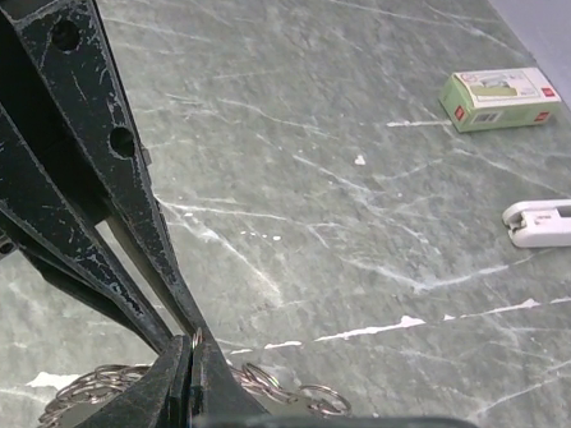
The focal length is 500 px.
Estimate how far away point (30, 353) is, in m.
0.386
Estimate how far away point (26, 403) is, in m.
0.369
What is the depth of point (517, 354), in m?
0.427
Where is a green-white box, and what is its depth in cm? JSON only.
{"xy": [510, 97], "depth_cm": 52.5}
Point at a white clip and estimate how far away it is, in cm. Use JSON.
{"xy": [565, 222], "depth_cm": 46.3}
